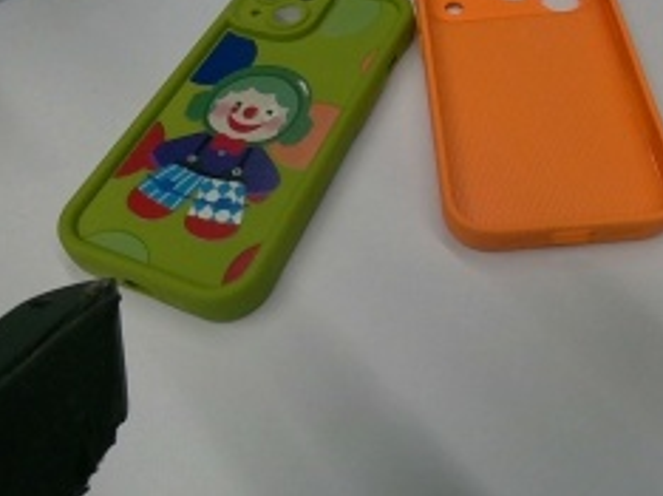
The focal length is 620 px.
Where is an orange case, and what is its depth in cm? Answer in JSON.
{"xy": [559, 174], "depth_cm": 20.4}
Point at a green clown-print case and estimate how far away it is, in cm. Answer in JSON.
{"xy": [188, 211], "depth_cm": 20.0}
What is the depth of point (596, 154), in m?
0.207
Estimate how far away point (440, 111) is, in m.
0.223
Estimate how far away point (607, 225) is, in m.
0.184
